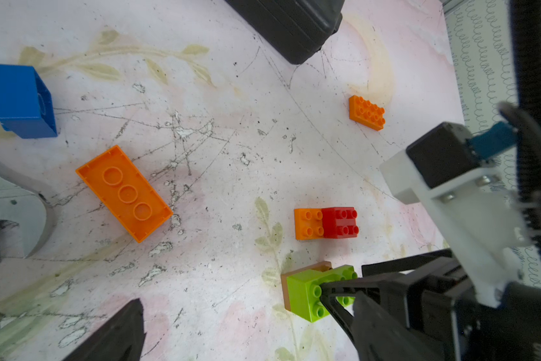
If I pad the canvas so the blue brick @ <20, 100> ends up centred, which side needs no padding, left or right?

right

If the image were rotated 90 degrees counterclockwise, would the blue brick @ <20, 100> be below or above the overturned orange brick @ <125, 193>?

below

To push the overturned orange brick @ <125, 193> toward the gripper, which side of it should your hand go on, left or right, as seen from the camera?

left

